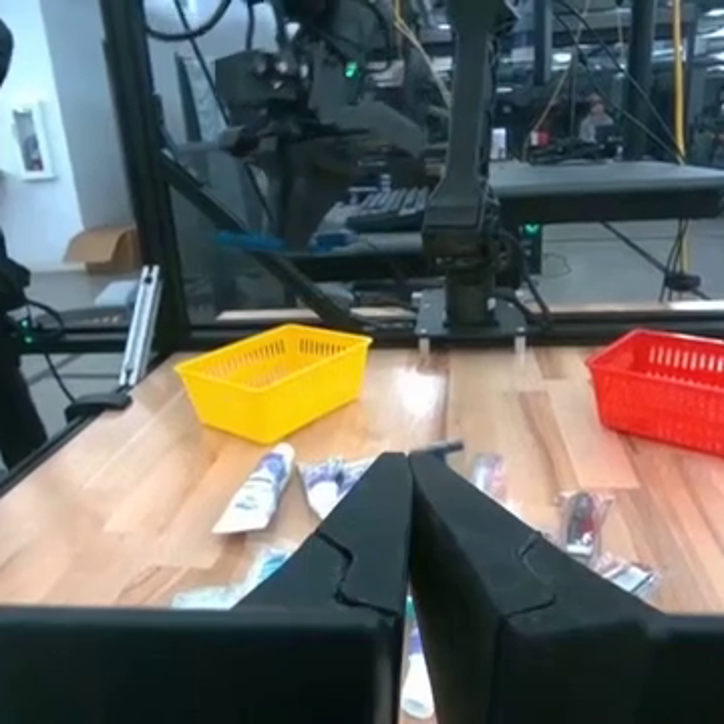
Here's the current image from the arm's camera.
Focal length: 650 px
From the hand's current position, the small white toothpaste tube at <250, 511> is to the left.
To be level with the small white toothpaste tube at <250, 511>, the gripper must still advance 26.8 cm.
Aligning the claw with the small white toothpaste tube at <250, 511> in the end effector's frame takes 8.0 cm left and 18.1 cm down.
